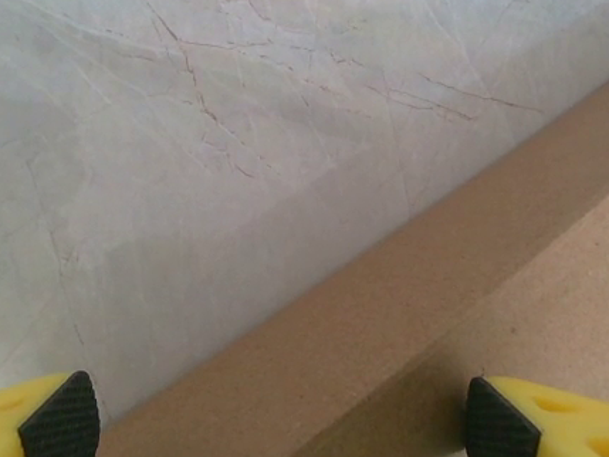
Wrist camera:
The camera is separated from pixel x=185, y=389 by 118 mm.
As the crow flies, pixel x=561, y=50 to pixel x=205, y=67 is 114 mm.
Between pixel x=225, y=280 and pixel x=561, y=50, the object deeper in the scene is pixel x=561, y=50.
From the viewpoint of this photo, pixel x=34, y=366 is 108 mm away.
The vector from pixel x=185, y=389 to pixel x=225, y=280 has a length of 25 mm.
